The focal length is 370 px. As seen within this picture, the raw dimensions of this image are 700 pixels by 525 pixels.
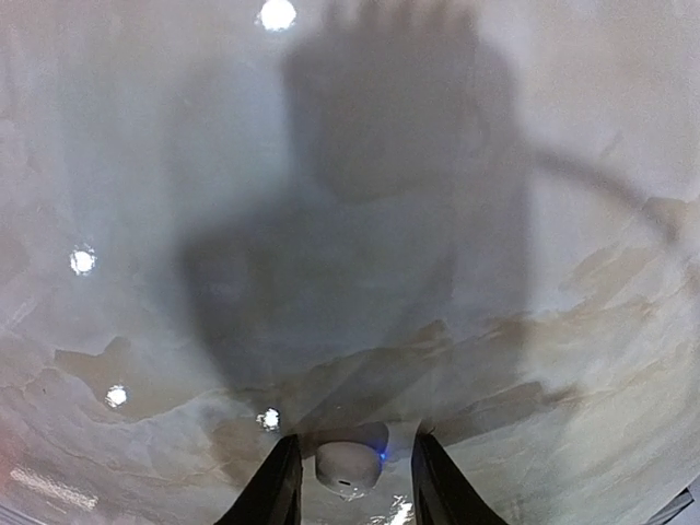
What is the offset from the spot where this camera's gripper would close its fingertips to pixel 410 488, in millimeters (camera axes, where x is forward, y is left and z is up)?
(14, -18, -23)

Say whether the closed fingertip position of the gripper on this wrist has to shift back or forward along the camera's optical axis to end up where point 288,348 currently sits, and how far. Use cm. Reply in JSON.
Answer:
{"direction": "back", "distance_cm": 1.7}

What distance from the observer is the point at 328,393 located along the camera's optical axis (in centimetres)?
8.3

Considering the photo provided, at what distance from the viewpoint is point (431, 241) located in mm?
66

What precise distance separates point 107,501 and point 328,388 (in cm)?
13.8

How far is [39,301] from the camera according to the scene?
69mm

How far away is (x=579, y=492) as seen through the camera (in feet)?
0.420

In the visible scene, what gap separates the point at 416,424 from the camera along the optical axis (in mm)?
90

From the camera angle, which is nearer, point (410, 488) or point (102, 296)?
point (102, 296)

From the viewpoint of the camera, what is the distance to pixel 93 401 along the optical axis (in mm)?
86

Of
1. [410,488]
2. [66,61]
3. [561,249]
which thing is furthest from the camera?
[410,488]

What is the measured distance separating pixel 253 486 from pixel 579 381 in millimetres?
88

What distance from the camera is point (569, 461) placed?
110 mm

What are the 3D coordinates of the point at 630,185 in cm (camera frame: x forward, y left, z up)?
(6.1, -5.8, 1.6)

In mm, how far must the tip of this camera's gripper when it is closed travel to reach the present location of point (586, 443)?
86

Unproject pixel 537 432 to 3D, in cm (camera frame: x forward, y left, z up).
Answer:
(9.7, -5.8, -5.3)

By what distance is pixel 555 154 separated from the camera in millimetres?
59

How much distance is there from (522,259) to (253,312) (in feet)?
0.178

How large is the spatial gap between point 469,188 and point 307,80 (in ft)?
0.106

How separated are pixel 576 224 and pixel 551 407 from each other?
5.8 centimetres

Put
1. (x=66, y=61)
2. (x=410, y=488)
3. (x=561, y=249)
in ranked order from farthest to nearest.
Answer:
1. (x=410, y=488)
2. (x=561, y=249)
3. (x=66, y=61)

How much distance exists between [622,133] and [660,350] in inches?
2.90

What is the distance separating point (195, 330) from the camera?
0.241 feet

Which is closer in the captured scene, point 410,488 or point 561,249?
point 561,249

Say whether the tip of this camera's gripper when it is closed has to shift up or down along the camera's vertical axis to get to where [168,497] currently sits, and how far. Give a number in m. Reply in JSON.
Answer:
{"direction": "down", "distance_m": 0.038}

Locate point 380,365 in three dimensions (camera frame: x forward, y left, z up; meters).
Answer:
(0.079, -0.006, -0.023)
